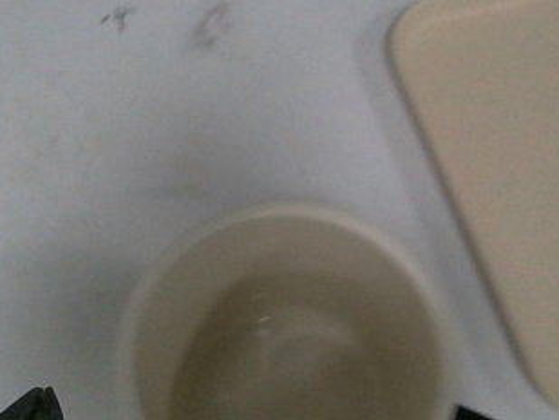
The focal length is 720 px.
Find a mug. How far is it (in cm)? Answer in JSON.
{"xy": [288, 381], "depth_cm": 28.5}
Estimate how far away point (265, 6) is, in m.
0.364
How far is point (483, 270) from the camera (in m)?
0.302
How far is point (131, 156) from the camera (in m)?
0.327
